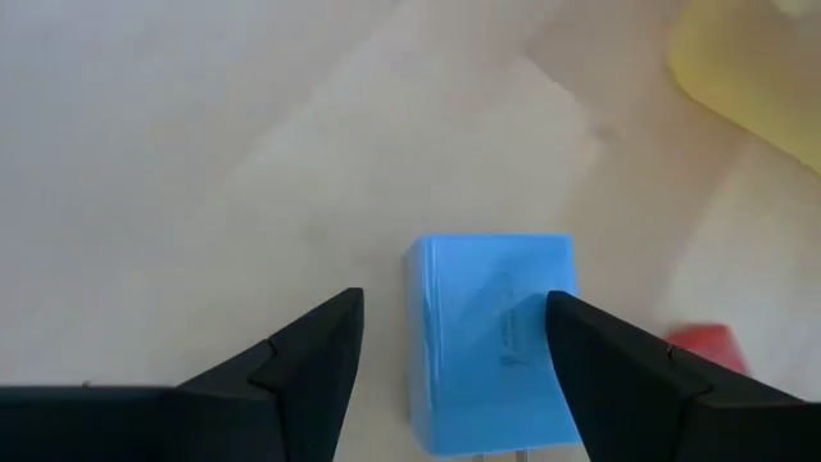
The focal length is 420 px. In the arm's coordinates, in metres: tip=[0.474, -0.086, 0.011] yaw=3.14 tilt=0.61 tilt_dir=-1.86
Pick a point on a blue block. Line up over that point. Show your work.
Blue block: at (494, 335)
Spot straight below the gripper: (452, 307)
Offset right in the image ≈ 0.009 m
Offset up in the image ≈ -0.008 m
Image right, in the arm's axes = (cos(yaw), sin(yaw)) = (cos(3.14), sin(3.14)) = (-1.000, 0.002)
Image up, in the arm's axes = (-sin(yaw), cos(yaw)) = (-0.002, -1.000)
Move = offset right × image right + offset up × image up = 0.009 × (-1.000, 0.002) + (-0.008) × (-0.002, -1.000) = (-0.009, 0.008) m
Target = tip + move = (0.474, -0.086) + (-0.009, 0.008) = (0.465, -0.078) m
Distance to move = √((-0.009)² + 0.008²) = 0.012 m
Lined up before the move (within 0.02 m)? 0.012 < 0.02, so yes
